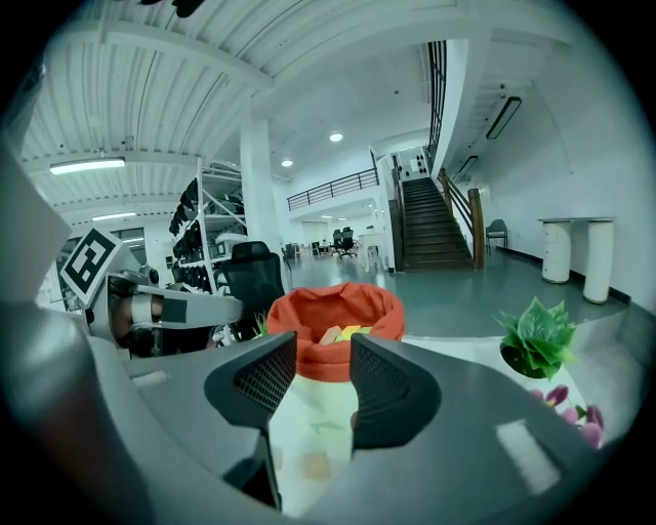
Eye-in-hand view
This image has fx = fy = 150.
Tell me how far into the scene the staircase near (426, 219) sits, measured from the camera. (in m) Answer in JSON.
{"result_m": 3.072}
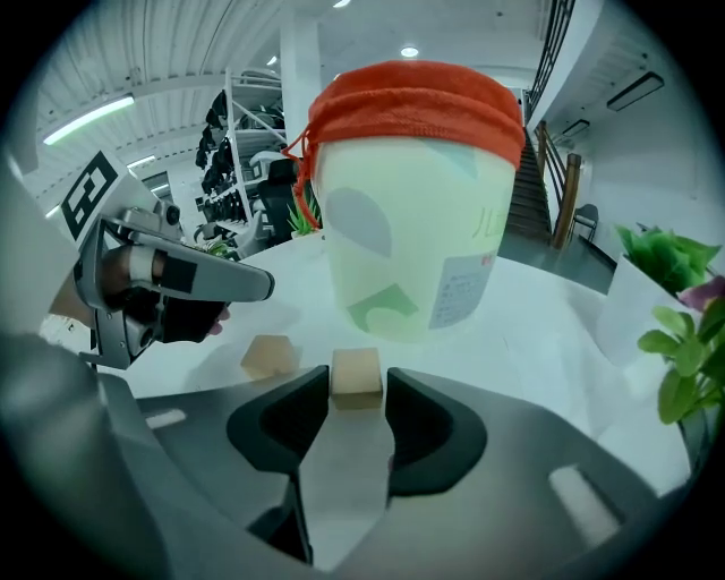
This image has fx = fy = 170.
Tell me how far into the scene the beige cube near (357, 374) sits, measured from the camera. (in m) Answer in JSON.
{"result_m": 0.098}
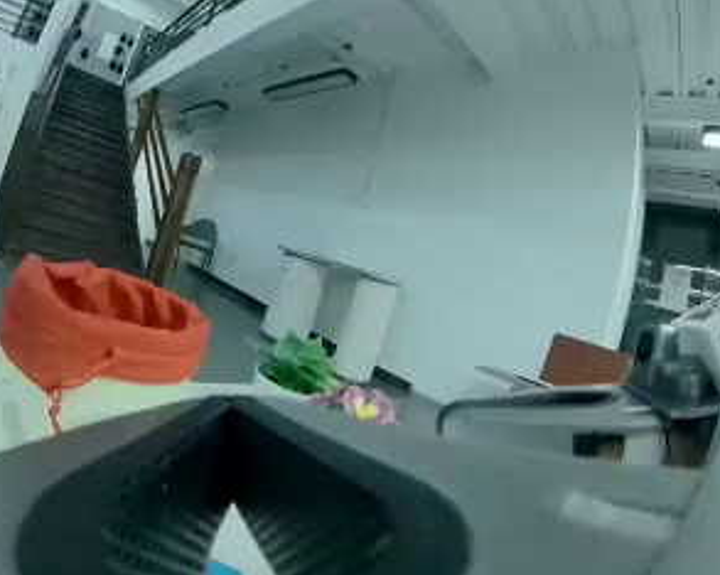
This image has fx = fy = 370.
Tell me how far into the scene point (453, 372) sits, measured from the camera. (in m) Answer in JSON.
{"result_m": 2.527}
